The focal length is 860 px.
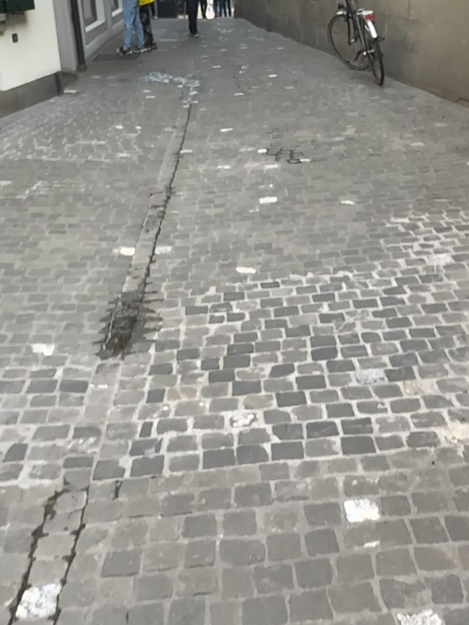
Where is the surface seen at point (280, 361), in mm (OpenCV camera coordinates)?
(173, 184, 3197)

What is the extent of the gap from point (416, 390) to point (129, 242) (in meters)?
2.10

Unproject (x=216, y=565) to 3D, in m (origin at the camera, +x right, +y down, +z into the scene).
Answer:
(-0.04, 0.65, 2.22)

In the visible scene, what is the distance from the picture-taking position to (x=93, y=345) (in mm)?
3445

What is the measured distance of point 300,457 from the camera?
262 cm

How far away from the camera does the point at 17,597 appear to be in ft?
7.14

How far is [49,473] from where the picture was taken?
2.65 metres

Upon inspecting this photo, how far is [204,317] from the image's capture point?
3.61 meters

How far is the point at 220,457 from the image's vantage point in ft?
8.74

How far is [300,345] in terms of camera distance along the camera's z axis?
330 centimetres

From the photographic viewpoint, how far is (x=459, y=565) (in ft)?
6.97

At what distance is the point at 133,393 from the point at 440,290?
1437 mm

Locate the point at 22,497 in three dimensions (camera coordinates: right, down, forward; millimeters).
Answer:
(-622, 541, 2547)

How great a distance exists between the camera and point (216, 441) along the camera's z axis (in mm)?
2748
